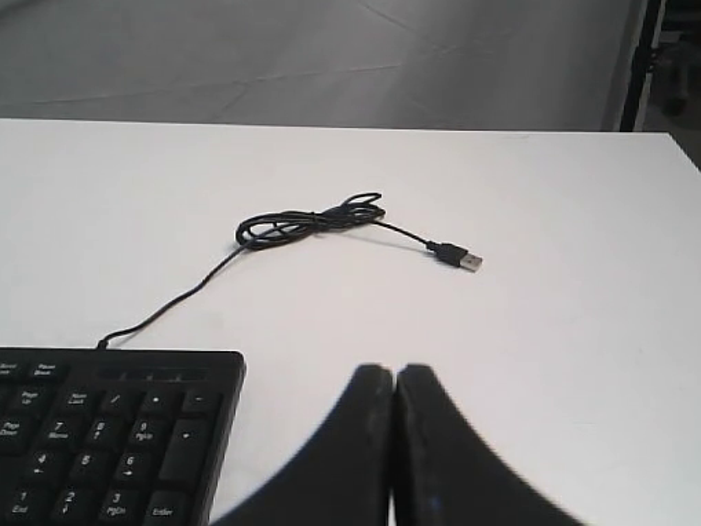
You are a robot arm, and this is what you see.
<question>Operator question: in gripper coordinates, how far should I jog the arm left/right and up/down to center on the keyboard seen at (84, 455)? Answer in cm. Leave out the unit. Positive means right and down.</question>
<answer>-13.3, 11.5</answer>
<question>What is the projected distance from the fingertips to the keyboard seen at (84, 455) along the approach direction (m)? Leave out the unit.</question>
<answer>0.155</answer>
